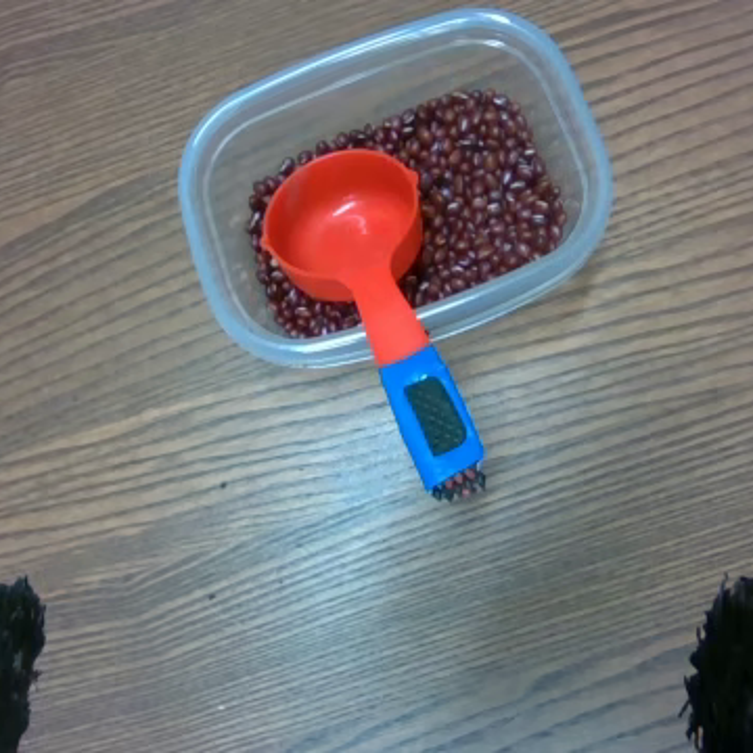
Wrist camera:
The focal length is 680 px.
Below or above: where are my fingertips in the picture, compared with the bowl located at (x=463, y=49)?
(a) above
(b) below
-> (b)
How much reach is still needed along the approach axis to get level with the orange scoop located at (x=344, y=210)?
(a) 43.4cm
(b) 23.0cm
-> (b)
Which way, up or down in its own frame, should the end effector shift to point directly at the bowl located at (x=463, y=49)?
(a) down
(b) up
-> (b)
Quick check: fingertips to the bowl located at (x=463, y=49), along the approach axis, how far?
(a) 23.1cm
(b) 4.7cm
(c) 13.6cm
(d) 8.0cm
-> (a)
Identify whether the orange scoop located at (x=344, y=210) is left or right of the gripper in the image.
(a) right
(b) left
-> (b)
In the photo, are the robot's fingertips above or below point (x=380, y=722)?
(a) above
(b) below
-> (a)
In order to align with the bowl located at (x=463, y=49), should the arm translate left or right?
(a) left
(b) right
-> (b)
